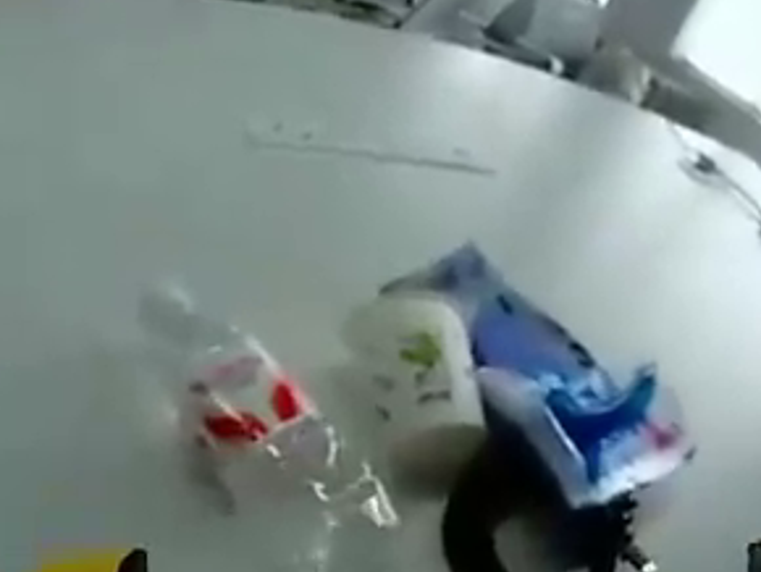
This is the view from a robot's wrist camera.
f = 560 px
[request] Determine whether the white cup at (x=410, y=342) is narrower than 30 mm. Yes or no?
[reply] No.
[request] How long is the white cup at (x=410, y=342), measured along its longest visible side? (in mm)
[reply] About 104 mm.
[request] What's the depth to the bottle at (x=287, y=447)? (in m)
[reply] About 0.227 m.
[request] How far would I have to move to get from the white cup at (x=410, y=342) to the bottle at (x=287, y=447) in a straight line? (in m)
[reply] About 0.093 m.
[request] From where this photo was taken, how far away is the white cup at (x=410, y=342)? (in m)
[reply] About 0.292 m.
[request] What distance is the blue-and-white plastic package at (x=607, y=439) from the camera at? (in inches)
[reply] About 12.3 in.
